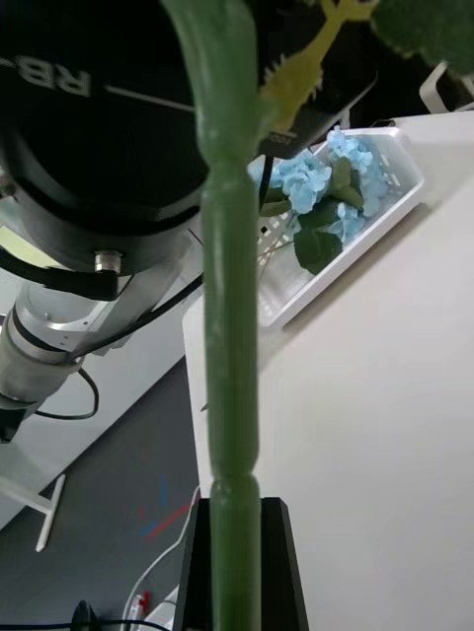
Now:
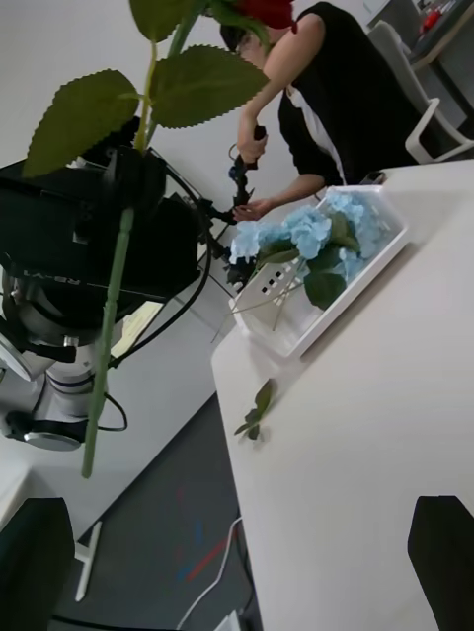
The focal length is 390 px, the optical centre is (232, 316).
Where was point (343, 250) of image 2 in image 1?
[342, 206]
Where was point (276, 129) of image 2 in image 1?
hidden
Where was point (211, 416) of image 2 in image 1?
[183, 377]
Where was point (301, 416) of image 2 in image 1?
[279, 397]
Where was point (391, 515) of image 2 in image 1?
[385, 538]
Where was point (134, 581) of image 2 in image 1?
[95, 536]
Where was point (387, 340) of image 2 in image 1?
[389, 316]
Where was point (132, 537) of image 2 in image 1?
[96, 493]
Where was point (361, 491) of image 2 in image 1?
[348, 501]
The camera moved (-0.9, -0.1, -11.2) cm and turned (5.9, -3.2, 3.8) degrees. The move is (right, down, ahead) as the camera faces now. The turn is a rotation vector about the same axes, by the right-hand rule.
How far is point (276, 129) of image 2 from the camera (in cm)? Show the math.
Same point in image 1: hidden, so can't triangulate
Estimated depth ≈ 231.8 cm
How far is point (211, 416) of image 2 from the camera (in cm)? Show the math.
Same point in image 1: (183, 377)
Lens distortion: small
Corrected for the turn = (183, 377) rotated by (-5.9, 3.2, -3.8) degrees = (210, 421)
Parallax in y = 421 − 416 = 5 px, too small to triangulate
Estimated depth ≈ 269.9 cm
